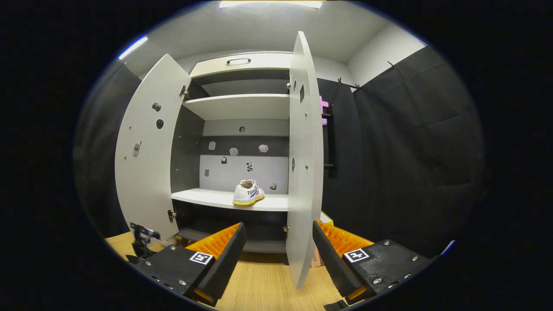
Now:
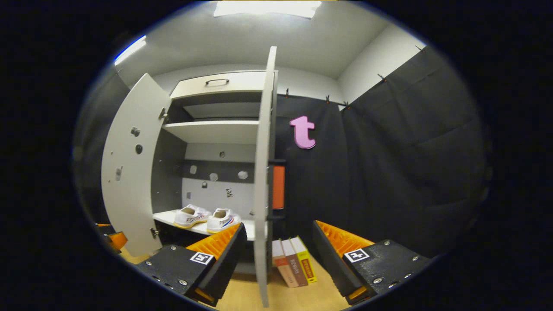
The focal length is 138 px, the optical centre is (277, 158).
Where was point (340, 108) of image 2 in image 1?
[352, 89]
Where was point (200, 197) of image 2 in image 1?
[219, 173]
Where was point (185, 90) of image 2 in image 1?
[204, 69]
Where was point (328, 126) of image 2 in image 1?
[341, 105]
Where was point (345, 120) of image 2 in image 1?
[357, 101]
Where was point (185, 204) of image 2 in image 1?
[203, 182]
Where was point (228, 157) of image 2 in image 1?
[248, 131]
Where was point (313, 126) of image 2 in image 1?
[327, 104]
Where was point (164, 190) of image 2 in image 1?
[183, 167]
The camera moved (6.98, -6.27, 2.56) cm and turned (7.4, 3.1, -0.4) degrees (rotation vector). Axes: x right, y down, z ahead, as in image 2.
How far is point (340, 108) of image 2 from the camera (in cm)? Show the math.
Same point in image 1: (352, 89)
Lens distortion: too large to triangulate
Depth ≈ 119.9 cm
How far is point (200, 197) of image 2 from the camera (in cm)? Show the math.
Same point in image 1: (219, 173)
Lens distortion: too large to triangulate
Depth ≈ 65.1 cm
